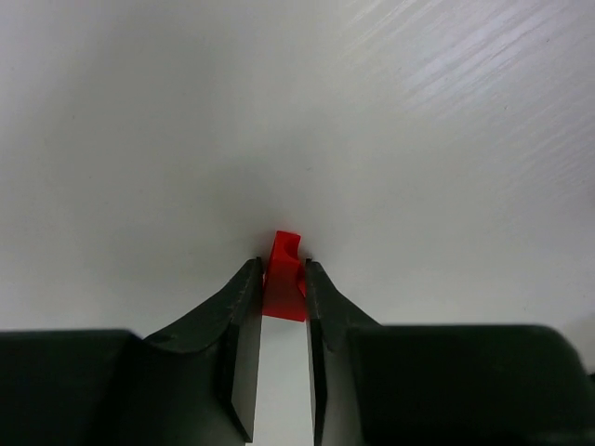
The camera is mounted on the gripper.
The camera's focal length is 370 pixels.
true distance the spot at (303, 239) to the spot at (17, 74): 10.2 cm
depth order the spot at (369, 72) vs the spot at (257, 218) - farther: The spot at (257, 218)
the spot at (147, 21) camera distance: 9.4 cm
